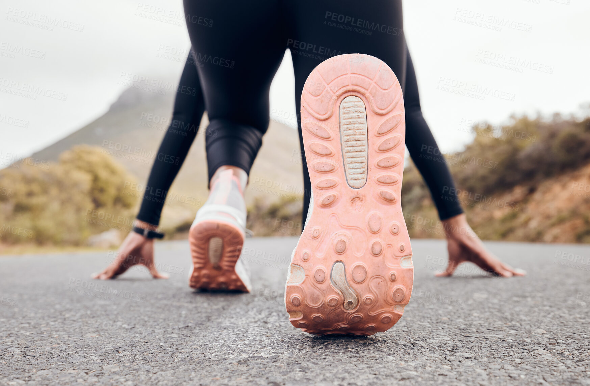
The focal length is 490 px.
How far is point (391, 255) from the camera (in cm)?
43.1
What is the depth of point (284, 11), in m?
0.530
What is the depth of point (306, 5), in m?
0.508
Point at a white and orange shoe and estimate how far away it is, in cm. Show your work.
Pixel: (351, 202)
Opposite edges: (349, 332), (356, 56)
Size in the image = sqrt((356 - 349)**2 + (332 - 56)**2) = 276 px
Physical size ~ 25.0 cm
Distance from the camera = focal length * physical size / size in the image = 490 * 25.0 / 276 = 44.4 cm
